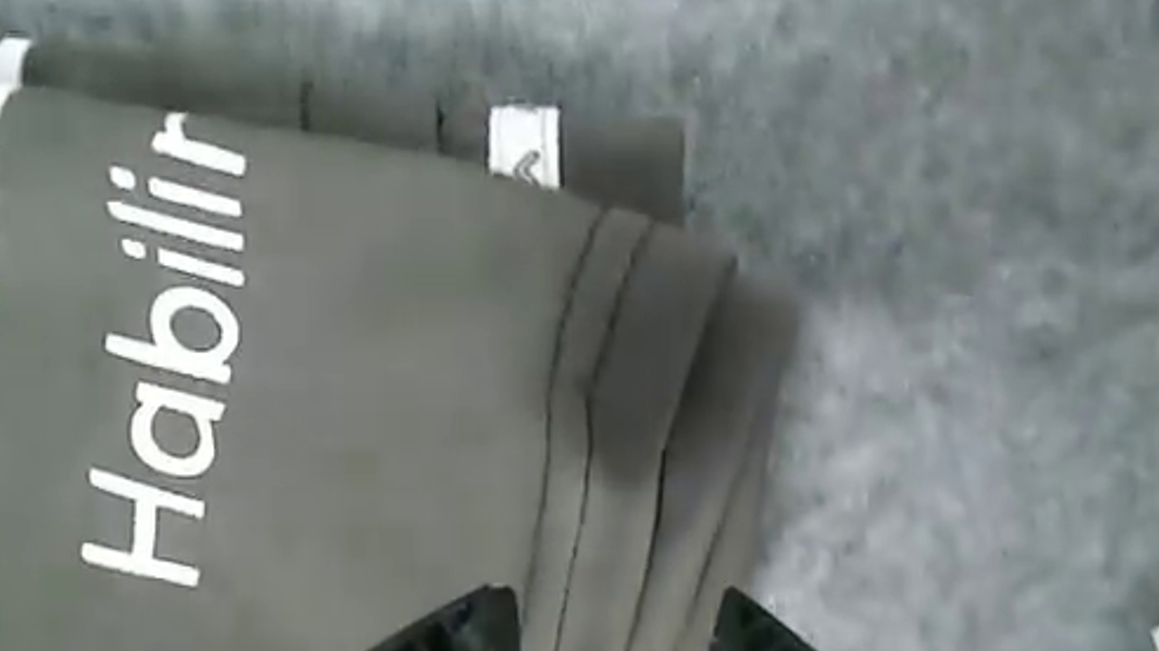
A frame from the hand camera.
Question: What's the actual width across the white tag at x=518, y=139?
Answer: 1.2 centimeters

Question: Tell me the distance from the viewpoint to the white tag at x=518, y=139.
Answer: 16.8 centimeters

